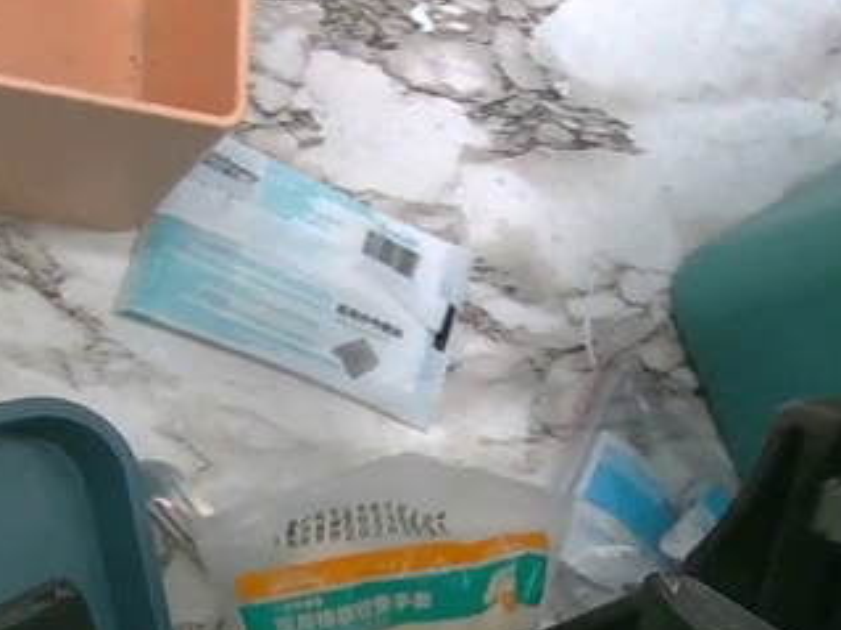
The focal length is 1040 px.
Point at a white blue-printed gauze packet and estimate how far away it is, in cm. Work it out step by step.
Pixel: (264, 264)
Edge pixels: (273, 365), (339, 193)
Size in the image = √((339 - 273)² + (365 - 193)²) = 184 px
Actual size ≈ 5.7 cm
Depth = focal length × actual size / size in the image = 1040 × 5.7 / 184 = 32.2 cm
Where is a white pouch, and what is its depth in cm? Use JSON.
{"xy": [365, 581], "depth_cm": 25.1}
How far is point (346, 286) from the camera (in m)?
0.308
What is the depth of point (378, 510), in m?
0.255
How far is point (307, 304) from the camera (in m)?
0.302
